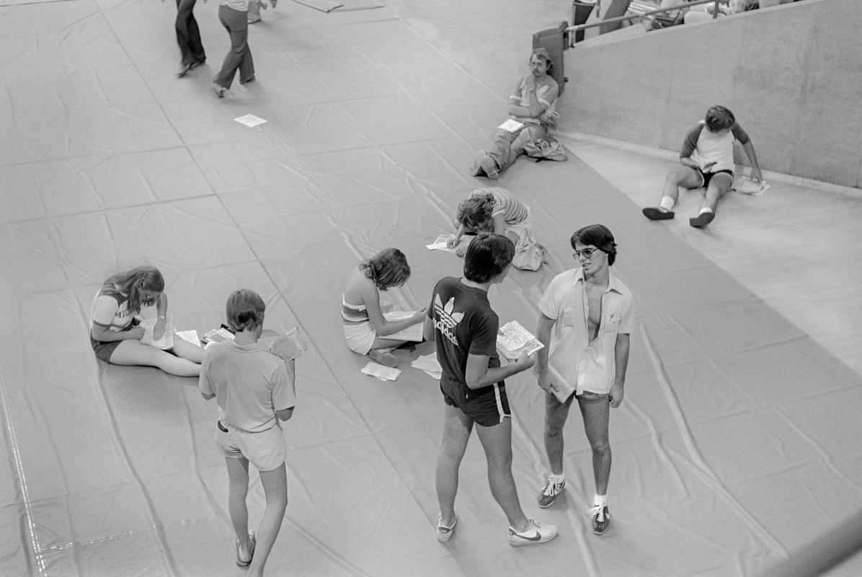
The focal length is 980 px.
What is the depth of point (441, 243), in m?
7.79
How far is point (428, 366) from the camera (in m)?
6.39
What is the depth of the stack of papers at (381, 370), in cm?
632.0
